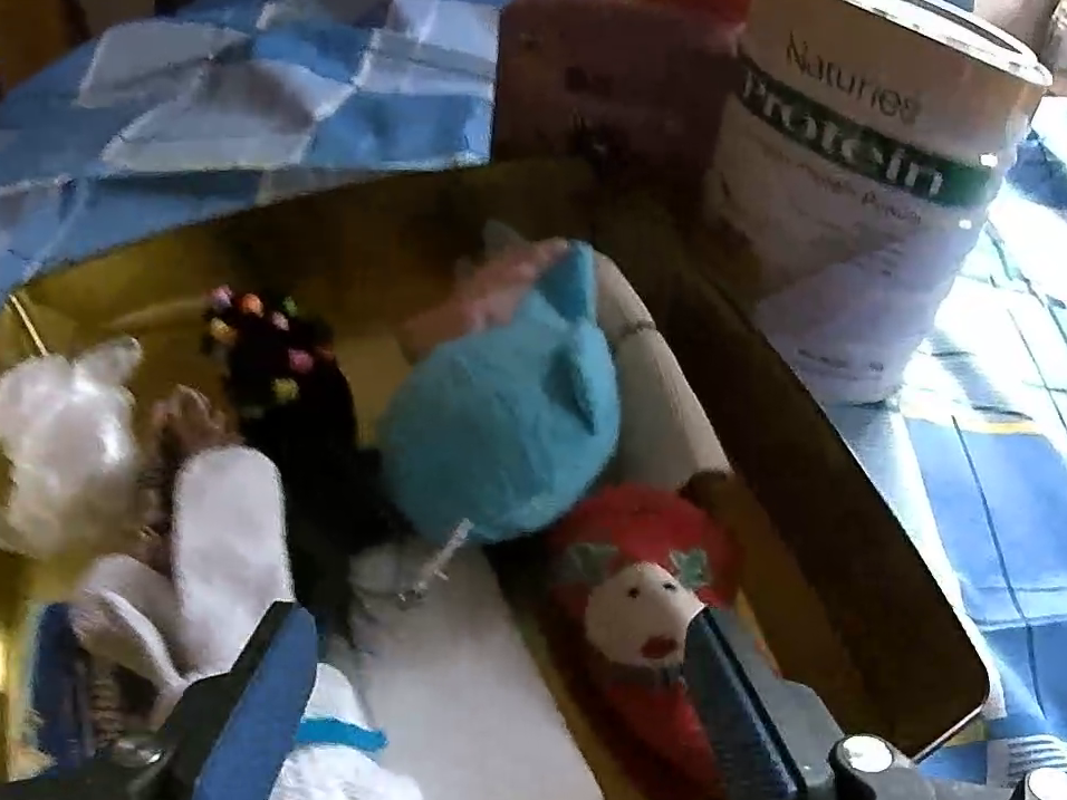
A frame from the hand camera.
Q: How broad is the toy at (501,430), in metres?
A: 0.071 m or so.
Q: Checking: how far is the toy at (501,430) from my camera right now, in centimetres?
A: 17.0 cm.
